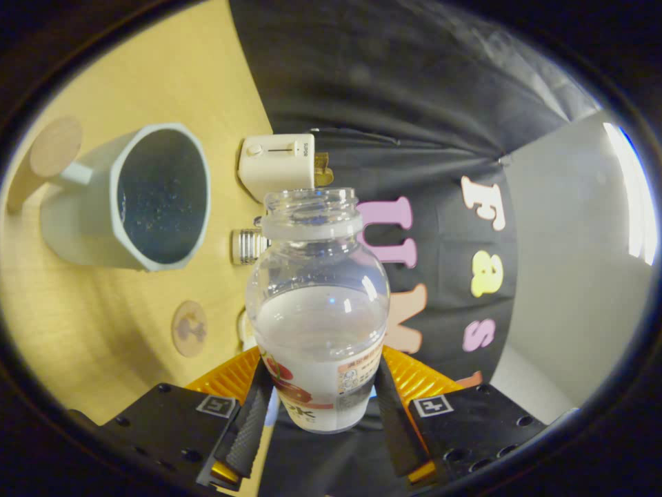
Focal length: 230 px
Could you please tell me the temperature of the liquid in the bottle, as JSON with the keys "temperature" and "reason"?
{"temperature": null, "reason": "The liquid's temperature can't be told from a photo."}

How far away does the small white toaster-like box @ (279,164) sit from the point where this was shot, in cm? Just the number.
40.9

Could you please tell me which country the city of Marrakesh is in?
Morocco

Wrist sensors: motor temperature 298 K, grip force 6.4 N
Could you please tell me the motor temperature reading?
298 K

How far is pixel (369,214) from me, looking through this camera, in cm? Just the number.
92.0

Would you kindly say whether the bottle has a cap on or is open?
The bottle is open, with no cap on it.

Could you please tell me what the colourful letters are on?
The black sheet-like backdrop

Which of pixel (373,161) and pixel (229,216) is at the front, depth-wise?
pixel (229,216)

